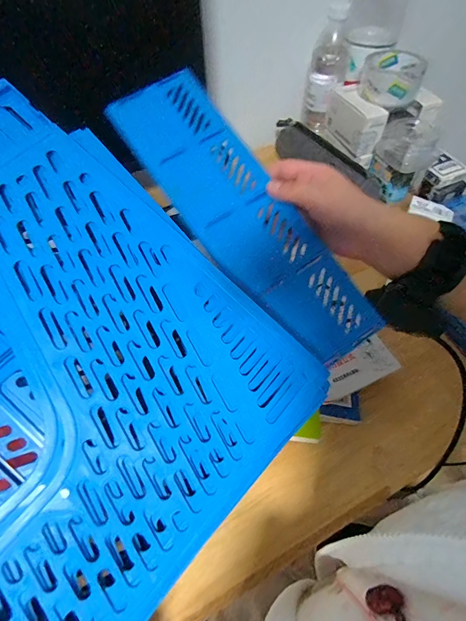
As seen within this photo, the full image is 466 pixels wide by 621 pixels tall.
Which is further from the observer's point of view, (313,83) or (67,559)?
(313,83)

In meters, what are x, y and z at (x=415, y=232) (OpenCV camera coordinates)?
(0.149, -0.063, 0.282)

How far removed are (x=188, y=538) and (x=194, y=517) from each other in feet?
0.038

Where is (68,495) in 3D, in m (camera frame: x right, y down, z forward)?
(-0.093, 0.105, 0.196)

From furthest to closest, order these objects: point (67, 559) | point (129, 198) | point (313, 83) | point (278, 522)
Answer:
point (313, 83)
point (278, 522)
point (129, 198)
point (67, 559)

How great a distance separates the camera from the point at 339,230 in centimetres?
31.1

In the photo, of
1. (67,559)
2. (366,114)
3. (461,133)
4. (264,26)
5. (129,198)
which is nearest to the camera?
(67,559)

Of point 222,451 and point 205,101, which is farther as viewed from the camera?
point 205,101

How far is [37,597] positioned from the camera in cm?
18.5

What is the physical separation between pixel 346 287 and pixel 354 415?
154mm

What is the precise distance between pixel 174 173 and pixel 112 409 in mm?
221

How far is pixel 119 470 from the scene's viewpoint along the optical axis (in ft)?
0.672

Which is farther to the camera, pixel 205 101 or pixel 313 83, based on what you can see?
pixel 313 83

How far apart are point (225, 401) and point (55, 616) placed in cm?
14.4

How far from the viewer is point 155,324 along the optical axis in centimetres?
22.4

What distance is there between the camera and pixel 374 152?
541 millimetres

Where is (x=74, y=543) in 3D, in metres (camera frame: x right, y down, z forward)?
(-0.089, 0.130, 0.193)

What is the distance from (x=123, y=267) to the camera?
0.742ft

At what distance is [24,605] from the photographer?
0.602 feet

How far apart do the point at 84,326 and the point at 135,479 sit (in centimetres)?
9.7

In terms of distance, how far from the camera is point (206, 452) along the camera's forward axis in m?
0.219

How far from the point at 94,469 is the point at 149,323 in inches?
3.60

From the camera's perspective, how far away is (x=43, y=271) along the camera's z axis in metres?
0.214
